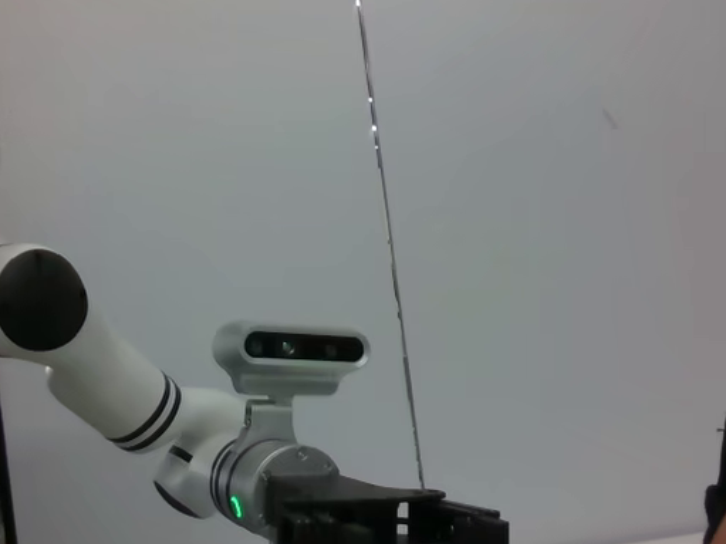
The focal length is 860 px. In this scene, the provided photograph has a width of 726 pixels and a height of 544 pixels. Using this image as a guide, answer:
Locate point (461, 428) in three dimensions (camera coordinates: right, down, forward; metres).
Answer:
(0.099, 0.158, 0.871)

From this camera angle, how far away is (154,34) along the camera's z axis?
33.37 inches

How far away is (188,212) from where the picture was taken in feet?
2.79

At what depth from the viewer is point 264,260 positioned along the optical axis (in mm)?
858

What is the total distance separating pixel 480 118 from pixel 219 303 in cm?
32.4

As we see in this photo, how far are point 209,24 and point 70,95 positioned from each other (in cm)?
15.3

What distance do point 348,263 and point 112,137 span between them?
0.26m

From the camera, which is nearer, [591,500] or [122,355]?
[122,355]

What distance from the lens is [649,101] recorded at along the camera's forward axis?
0.89 m

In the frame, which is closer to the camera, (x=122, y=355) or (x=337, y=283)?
(x=122, y=355)

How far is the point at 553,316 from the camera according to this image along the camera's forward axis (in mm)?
885

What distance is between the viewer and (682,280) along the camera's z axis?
0.90m

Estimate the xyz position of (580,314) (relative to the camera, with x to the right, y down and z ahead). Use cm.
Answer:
(22.2, 4.4, 88.7)

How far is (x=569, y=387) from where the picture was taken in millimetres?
883

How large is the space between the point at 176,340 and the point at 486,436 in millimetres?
325

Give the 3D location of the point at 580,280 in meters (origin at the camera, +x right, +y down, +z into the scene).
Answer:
(0.222, 0.009, 0.888)

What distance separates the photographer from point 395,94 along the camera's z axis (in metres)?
0.87

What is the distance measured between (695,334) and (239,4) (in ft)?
1.87

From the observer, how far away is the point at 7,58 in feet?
2.73

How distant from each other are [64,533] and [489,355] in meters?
0.45
